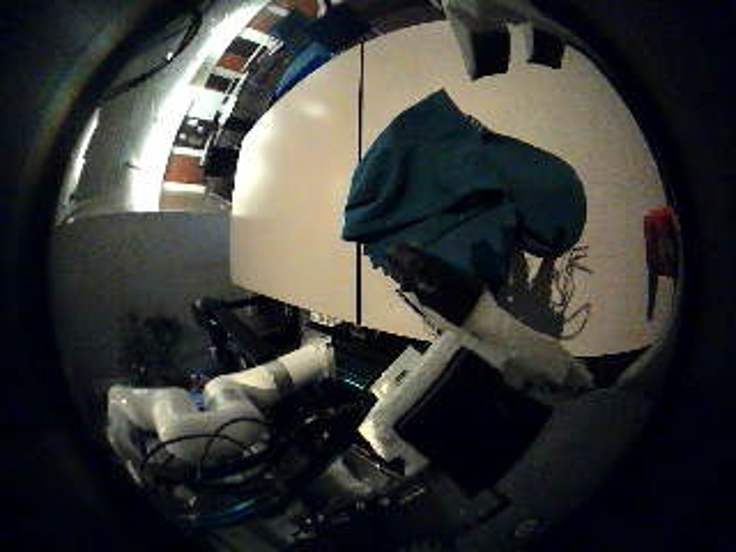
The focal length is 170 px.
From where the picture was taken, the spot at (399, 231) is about 237 mm away.
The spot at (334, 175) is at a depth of 341 mm.
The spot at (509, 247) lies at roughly 163 mm from the camera.
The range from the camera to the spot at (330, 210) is 352 mm.
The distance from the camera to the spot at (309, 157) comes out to 387 mm.
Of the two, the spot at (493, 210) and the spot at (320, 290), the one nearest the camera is the spot at (493, 210).
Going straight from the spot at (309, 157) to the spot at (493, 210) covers 431 mm.
